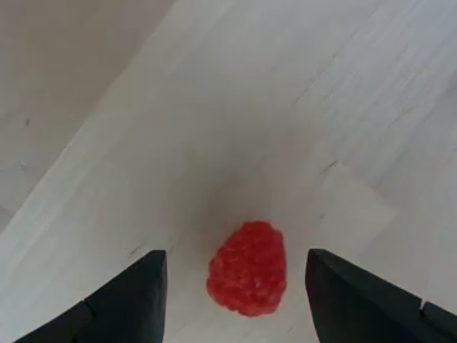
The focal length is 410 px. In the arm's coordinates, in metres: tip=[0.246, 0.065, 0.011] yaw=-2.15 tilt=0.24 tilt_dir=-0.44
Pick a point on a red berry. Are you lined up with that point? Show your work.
Red berry: at (249, 269)
Spot straight below the gripper: (226, 259)
Gap right in the image ~ 0.007 m
Gap up in the image ~ -0.003 m
Image right, in the arm's axes = (cos(yaw), sin(yaw)) = (cos(-2.15), sin(-2.15)) = (-0.547, -0.837)
Image up, in the arm's axes = (-sin(yaw), cos(yaw)) = (0.837, -0.547)
Move = gap right * image right + gap up * image up = 0.007 * (-0.547, -0.837) + (-0.003) * (0.837, -0.547) = (-0.006, -0.004) m
Goal = tip + move = (0.246, 0.065) + (-0.006, -0.004) = (0.240, 0.061) m
Distance to move = sqrt((-0.006)**2 + (-0.004)**2) = 0.007 m
Lined up (within 0.02 m)? 0.007 < 0.02, so yes
